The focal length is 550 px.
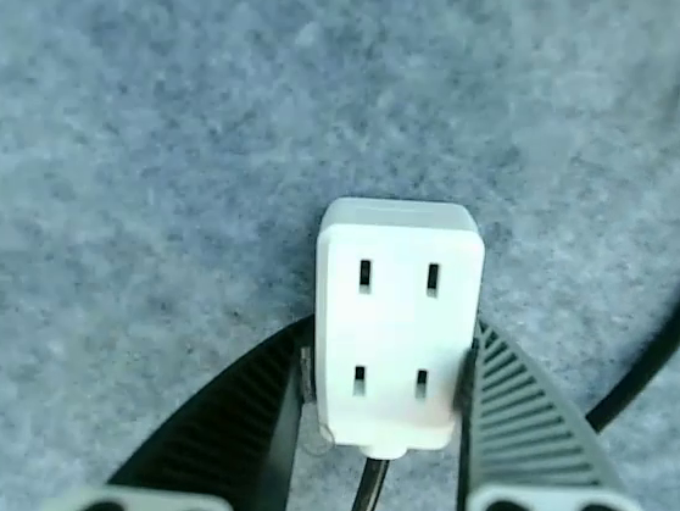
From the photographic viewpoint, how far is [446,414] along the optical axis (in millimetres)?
115

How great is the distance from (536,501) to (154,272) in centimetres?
8.5

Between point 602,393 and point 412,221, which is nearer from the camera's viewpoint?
point 412,221

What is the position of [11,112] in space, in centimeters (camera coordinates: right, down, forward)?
(-6.1, -2.7, 10.5)

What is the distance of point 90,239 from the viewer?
11.6 centimetres

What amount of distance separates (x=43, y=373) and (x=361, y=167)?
90mm

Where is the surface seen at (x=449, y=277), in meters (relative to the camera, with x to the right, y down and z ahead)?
(0.020, 0.004, 0.102)

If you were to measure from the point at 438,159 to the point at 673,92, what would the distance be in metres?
0.04

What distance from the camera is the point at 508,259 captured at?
115 millimetres

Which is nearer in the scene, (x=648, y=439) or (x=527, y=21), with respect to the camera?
(x=527, y=21)

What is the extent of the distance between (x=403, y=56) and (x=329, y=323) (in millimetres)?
51

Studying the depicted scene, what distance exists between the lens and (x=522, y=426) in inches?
3.60

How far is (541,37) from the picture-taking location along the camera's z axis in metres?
0.10

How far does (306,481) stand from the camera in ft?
0.47

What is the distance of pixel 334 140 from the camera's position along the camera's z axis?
0.10m

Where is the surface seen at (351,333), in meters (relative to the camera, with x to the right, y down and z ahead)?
(0.002, 0.015, 0.109)

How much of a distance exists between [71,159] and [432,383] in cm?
8.4

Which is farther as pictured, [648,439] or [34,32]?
[648,439]

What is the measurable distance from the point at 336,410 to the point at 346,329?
0.02 metres

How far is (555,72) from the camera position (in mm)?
98

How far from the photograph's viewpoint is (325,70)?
100 millimetres
